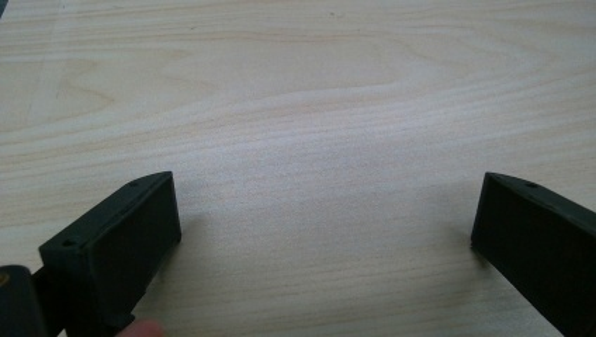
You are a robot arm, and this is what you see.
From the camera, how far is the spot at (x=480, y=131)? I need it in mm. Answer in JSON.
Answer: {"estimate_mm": 114}
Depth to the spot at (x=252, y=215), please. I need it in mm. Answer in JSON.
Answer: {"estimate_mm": 102}
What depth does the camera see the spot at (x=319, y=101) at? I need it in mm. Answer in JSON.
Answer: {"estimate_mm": 121}
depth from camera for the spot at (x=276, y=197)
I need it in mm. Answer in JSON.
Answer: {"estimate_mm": 105}
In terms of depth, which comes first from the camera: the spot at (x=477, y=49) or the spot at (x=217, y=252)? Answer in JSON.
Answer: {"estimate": "spot at (x=217, y=252)"}
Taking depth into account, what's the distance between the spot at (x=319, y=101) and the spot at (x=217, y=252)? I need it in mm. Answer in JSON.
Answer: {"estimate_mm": 68}
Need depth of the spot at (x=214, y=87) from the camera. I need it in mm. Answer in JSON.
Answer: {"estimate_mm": 125}
